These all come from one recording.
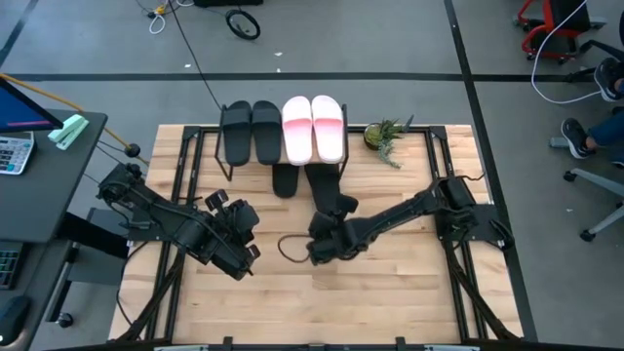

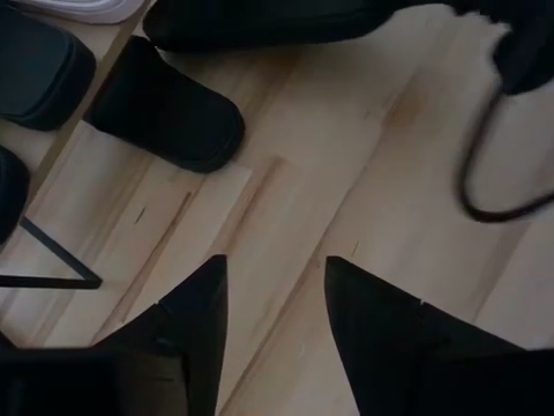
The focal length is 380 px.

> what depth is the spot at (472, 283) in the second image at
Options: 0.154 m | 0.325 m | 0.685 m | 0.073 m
0.325 m
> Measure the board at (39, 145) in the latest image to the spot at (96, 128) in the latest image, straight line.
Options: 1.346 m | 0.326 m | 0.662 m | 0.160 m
0.160 m
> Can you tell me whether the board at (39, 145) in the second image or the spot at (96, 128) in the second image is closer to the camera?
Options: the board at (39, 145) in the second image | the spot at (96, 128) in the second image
the board at (39, 145) in the second image
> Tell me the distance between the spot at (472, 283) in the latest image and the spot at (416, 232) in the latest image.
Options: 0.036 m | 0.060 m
0.060 m
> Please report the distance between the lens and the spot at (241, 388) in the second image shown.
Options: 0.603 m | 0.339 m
0.339 m
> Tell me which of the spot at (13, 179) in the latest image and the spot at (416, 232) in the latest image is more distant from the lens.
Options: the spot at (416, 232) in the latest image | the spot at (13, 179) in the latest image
the spot at (416, 232) in the latest image
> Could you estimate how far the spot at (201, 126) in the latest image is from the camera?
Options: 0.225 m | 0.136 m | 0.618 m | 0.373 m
0.373 m
